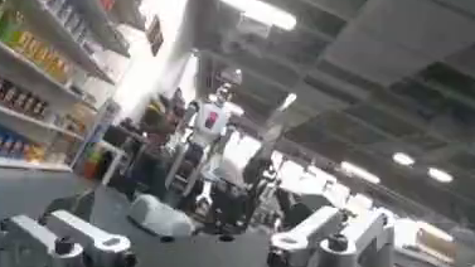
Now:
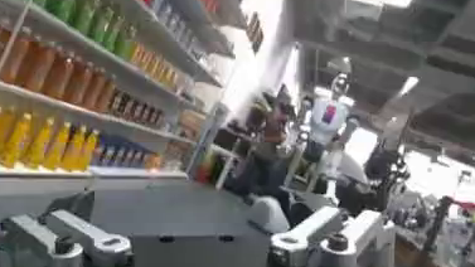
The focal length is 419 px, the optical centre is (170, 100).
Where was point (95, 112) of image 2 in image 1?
out of view
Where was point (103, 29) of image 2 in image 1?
out of view
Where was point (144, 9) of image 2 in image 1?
out of view
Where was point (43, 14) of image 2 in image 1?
out of view
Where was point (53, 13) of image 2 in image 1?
out of view
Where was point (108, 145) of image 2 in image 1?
out of view
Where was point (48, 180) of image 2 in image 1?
out of view
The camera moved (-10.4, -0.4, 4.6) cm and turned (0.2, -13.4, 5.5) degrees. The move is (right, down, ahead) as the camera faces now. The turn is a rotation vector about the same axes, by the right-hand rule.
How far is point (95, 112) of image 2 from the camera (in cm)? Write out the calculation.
Match in image 1: out of view, so can't triangulate
Depth by eye: about 234.6 cm
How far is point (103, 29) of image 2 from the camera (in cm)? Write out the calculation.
Match in image 1: out of view, so can't triangulate
Depth by eye: about 209.2 cm
